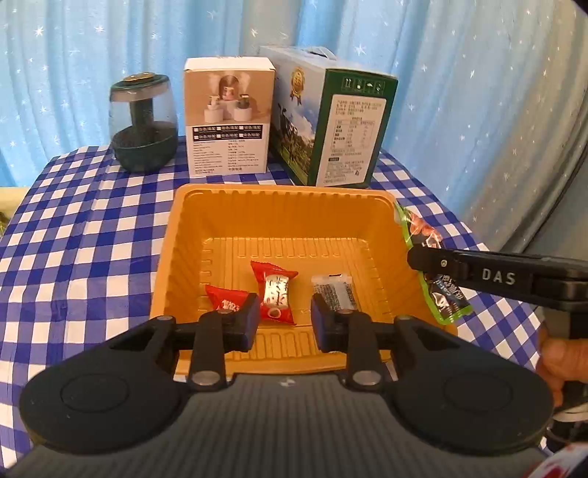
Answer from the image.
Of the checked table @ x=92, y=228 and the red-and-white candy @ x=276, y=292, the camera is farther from the checked table.
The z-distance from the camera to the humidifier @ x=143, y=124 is 39.4 centimeters.
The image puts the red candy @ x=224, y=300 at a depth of 25.5 centimeters.
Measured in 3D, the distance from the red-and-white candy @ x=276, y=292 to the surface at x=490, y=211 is 116.7 centimeters.
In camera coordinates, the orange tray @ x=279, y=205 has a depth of 32.5 centimeters.
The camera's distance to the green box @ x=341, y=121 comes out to 35.3 centimeters.
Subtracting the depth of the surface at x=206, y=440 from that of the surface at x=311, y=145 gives 33.0 centimeters.
